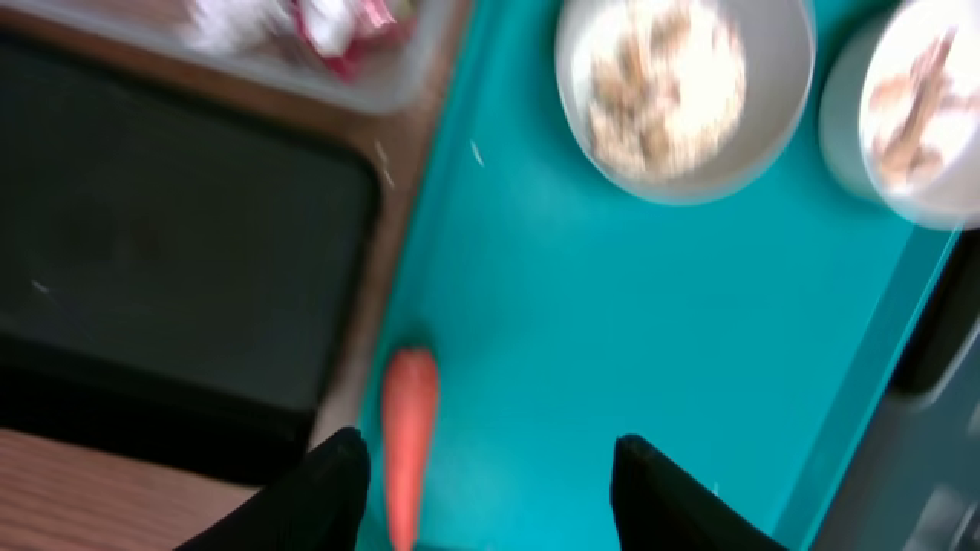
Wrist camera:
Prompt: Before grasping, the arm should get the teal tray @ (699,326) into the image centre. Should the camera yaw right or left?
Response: Right.

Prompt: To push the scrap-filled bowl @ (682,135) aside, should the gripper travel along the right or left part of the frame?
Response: Right.

